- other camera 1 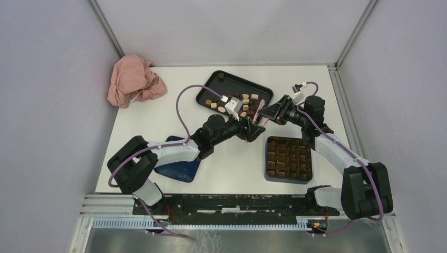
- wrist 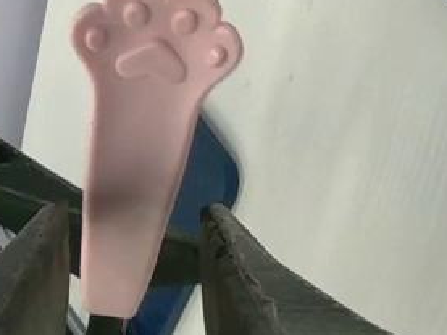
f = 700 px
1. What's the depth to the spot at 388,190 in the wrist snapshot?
35.2 cm
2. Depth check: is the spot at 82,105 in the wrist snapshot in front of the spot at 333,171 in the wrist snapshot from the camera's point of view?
nope
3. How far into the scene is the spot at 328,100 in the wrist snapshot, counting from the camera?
39.1 cm
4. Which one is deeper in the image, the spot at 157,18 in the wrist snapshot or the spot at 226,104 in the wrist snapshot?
the spot at 226,104 in the wrist snapshot
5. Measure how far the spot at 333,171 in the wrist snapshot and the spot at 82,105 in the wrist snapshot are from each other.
36.4 cm
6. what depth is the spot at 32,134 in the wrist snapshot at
80.1 cm
